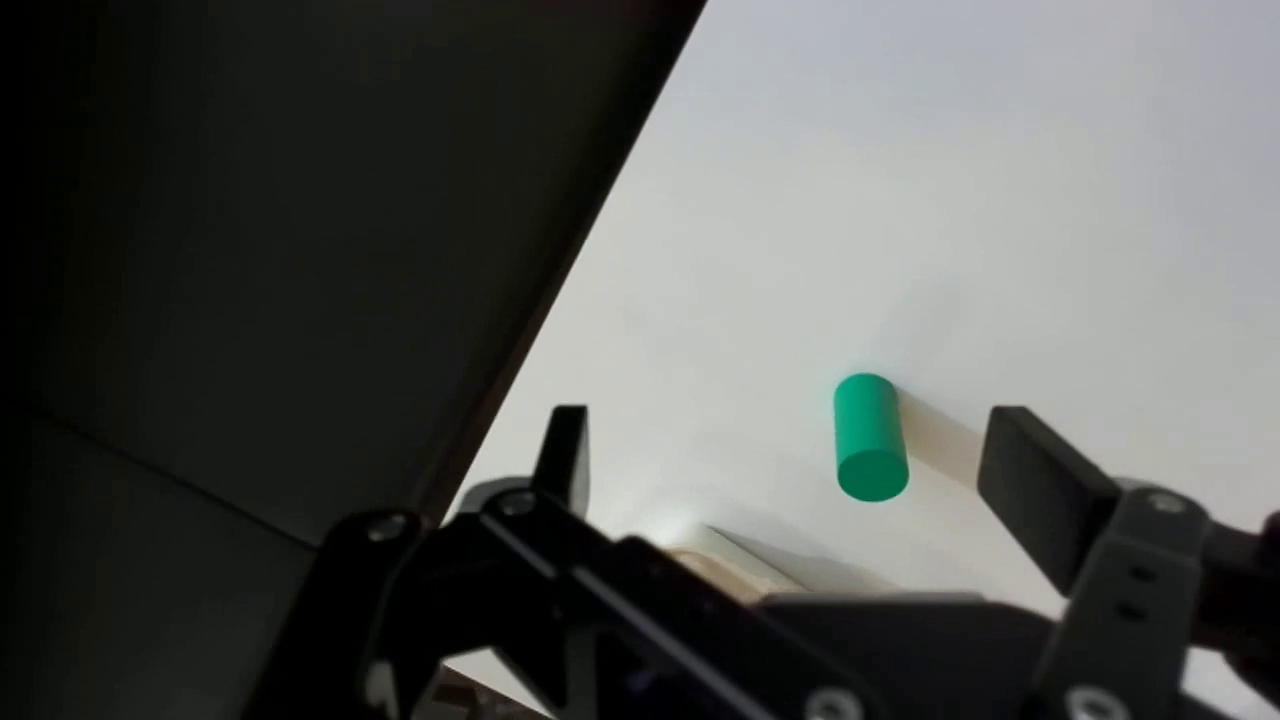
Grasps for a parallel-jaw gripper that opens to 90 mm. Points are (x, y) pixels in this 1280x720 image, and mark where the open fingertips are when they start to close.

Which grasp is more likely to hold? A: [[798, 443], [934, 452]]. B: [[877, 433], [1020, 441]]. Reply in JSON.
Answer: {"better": "A", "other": "finger_hits_object"}

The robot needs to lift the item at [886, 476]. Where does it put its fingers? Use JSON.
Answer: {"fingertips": [[811, 437], [927, 428]]}

